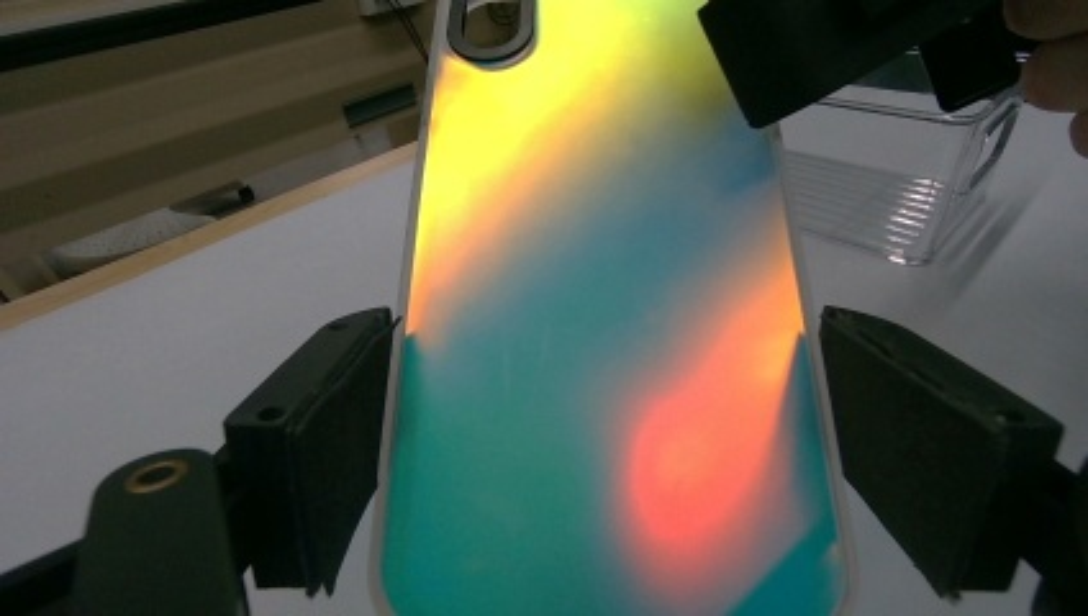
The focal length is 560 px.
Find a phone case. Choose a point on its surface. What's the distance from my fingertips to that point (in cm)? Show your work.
Where the fingertips would meet: pixel (592, 344), depth ≈ 11.4 cm
Phone case: pixel (609, 486), depth ≈ 8.1 cm
Forward = object depth − fingertip depth = 8.1 − 11.4 = -3.3 cm
Right of the fingertips ≈ 0.0 cm
Down from the fingertips ≈ 1.9 cm
Total distance = √(forward² + right² + down²) = √((-3.3)² + 0.0² + 1.9²) = 3.8 cm
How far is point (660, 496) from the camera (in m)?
0.080
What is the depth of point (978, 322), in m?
0.234
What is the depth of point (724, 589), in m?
0.076
